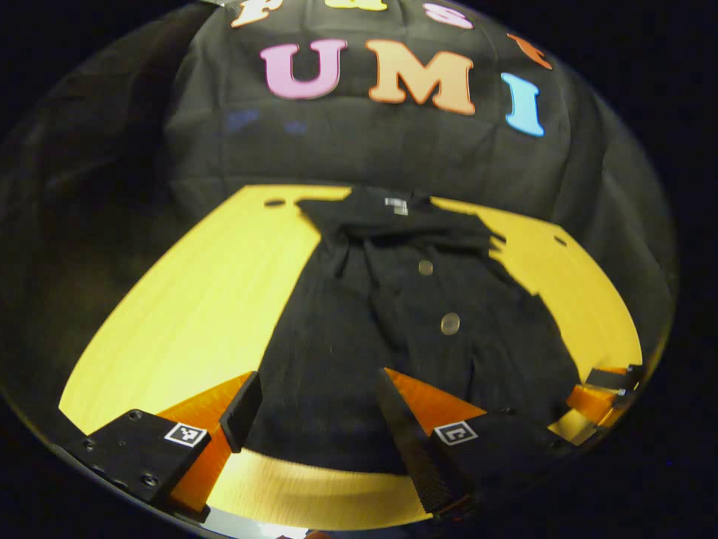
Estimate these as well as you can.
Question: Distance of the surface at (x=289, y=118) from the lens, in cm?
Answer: roughly 61.1 cm

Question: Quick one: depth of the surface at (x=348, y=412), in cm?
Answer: roughly 15.3 cm

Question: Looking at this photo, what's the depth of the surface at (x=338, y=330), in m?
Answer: roughly 0.225 m

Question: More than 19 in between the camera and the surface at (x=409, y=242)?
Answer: no

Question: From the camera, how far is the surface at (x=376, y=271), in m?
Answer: roughly 0.291 m

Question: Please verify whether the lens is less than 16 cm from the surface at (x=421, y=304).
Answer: no

